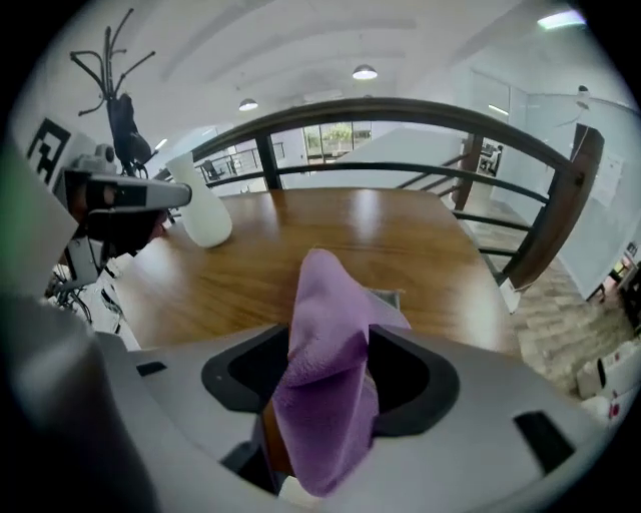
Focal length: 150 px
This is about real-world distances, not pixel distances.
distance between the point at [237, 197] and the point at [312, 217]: 43.8cm
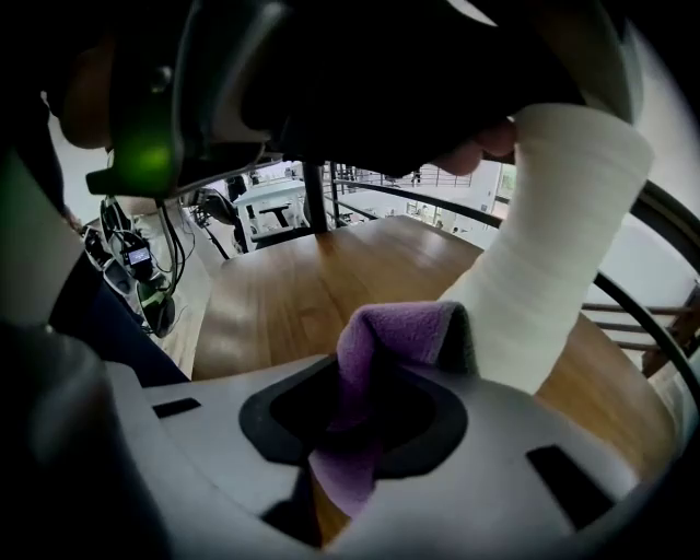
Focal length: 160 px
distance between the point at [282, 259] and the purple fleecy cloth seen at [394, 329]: 34.2cm
